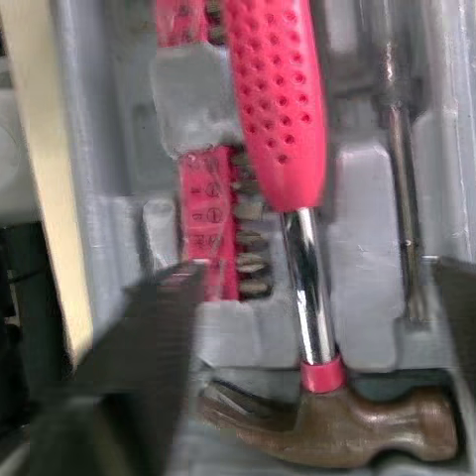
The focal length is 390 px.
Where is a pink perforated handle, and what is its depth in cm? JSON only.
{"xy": [271, 34], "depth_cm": 10.5}
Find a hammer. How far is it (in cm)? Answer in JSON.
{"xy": [335, 428], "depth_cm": 11.2}
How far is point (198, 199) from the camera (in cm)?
11.8
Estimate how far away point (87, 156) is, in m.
0.122
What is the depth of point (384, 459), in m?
0.115
